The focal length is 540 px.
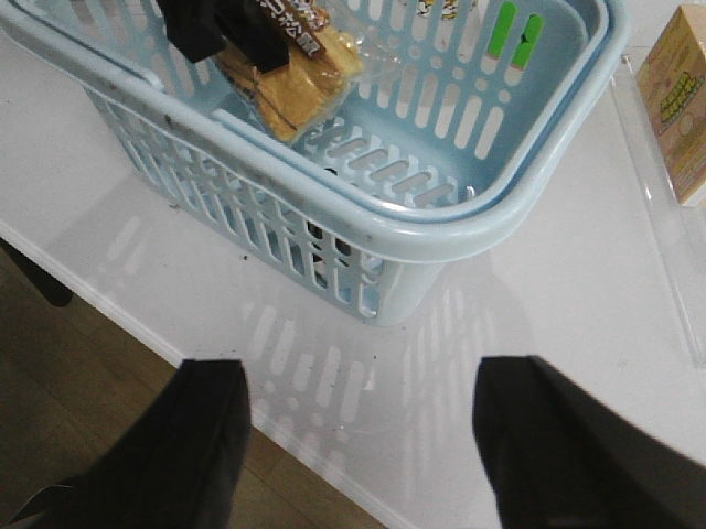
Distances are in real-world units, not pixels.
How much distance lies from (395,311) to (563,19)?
0.205 m

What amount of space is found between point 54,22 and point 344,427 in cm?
28.8

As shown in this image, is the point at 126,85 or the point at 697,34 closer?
the point at 126,85

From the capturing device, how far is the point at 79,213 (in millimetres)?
436

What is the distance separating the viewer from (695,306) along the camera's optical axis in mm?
421

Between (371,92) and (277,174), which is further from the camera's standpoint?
(371,92)

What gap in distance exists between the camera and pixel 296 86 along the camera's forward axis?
14.17 inches

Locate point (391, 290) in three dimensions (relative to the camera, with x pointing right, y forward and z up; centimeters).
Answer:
(2.4, 31.7, -2.3)

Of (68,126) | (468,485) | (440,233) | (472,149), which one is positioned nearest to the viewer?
(440,233)

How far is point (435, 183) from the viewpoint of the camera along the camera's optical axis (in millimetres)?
459

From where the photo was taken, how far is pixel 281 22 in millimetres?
332

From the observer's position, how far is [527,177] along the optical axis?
0.779ft

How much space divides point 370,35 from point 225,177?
0.186m

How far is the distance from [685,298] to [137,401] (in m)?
1.083

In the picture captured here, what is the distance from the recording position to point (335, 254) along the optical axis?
307mm

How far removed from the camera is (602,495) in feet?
0.246

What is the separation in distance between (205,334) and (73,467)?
0.930 metres

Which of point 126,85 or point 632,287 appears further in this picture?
point 632,287

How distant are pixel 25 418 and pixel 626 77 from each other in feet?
4.100

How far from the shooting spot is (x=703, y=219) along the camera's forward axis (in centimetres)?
46.2

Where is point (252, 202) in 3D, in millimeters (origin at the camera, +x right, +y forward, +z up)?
(-58, 322, 29)

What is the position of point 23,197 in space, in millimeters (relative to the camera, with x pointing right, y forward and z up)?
(-261, 440, 43)

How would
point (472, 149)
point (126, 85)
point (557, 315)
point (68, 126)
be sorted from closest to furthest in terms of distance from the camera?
point (126, 85) → point (557, 315) → point (472, 149) → point (68, 126)
